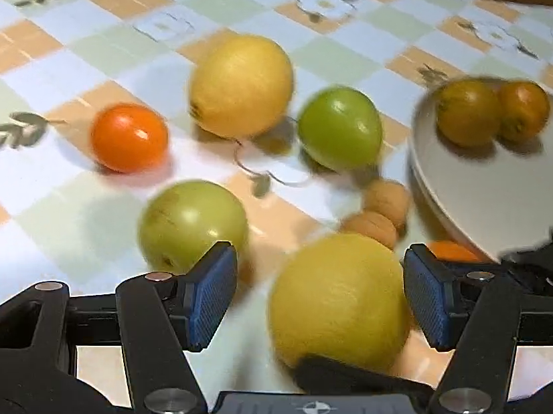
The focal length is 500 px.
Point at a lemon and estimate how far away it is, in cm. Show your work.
Location: (242, 86)
Opposite edges: (189, 86), (293, 86)
Size in the image = 293 - 189 = 104 px
Physical size: about 5.7 cm
Depth = focal length * physical size / size in the image = 500 * 5.7 / 104 = 27.4 cm
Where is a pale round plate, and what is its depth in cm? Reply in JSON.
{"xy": [498, 198], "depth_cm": 29.3}
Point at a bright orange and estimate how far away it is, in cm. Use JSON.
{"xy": [130, 134], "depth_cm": 23.4}
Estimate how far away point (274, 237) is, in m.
0.242
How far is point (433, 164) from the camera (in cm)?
30.1
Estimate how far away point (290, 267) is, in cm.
18.0
